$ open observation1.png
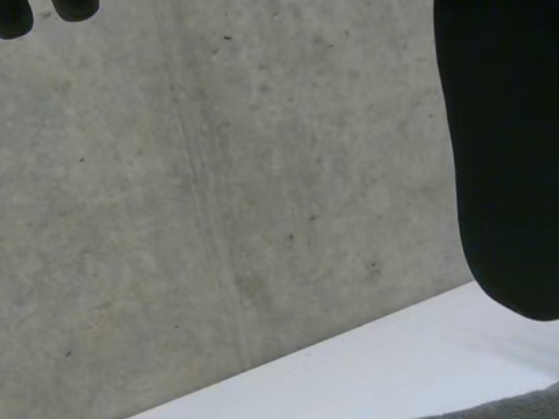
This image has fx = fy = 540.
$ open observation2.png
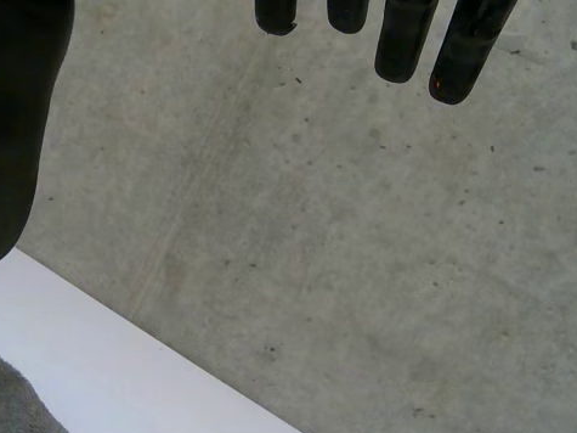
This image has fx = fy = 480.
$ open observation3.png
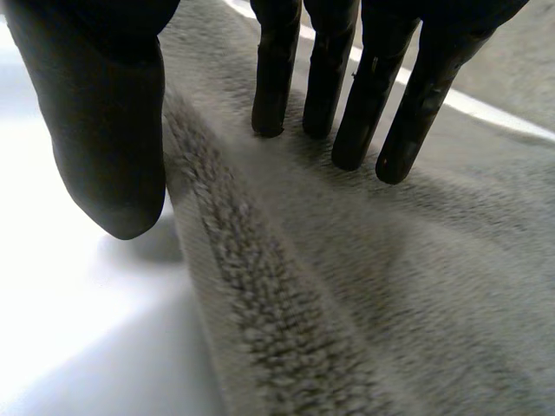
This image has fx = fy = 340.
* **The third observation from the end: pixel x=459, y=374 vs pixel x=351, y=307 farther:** pixel x=351, y=307
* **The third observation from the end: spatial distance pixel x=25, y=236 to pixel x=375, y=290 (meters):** 0.475
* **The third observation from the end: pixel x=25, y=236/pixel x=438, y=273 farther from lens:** pixel x=438, y=273
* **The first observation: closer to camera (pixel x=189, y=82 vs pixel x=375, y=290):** pixel x=189, y=82
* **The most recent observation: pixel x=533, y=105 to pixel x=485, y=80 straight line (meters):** 0.087
